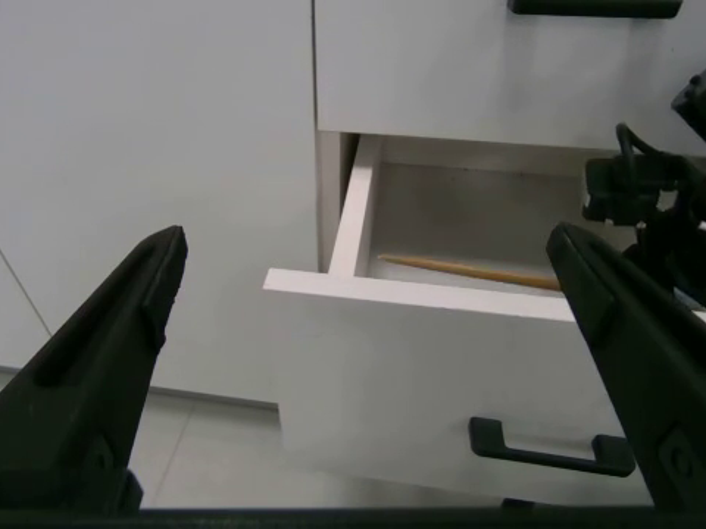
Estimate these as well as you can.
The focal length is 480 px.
> How far does the chopstick @ [471, 271] lie from the point of view of this shot?
The chopstick @ [471, 271] lies at roughly 0.535 m from the camera.
> Tell me the distance from the viewpoint to the spot at pixel [247, 72].
The camera sees the spot at pixel [247, 72] at a depth of 0.382 m.
> From where this photo was taken, how far away is the spot at pixel [515, 263]?
The range from the camera to the spot at pixel [515, 263] is 0.552 m.
> Estimate how far from the lens the spot at pixel [341, 315] is.
From where the picture was taken, the spot at pixel [341, 315] is about 0.279 m away.
> Is the gap between the camera and the spot at pixel [97, 152] smaller than 0.2 m? Write 1 for yes and 0 for no.
0
